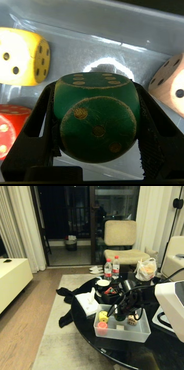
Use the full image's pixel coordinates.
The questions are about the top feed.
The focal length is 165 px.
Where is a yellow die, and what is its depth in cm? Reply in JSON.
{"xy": [15, 56], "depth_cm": 14.6}
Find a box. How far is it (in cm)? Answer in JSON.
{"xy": [72, 31], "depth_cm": 18.4}
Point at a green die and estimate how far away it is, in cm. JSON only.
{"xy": [96, 118], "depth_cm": 7.6}
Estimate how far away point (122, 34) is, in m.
0.16
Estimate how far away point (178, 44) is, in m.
0.15
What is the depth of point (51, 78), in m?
0.20
